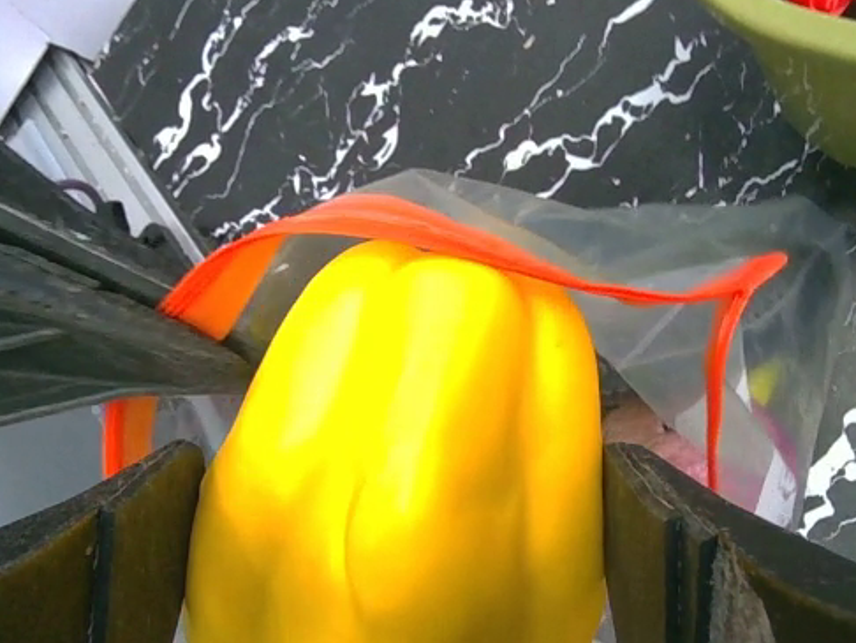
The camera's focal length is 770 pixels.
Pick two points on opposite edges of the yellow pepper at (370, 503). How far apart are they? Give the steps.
True span ≈ 6.8 cm
Opposite edges: (211, 463), (601, 561)
Apparent span = √((601 − 211)² + (561 − 463)²) = 402 px
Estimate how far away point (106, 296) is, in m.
0.137
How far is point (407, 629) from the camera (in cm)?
10.9
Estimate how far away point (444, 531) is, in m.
0.110
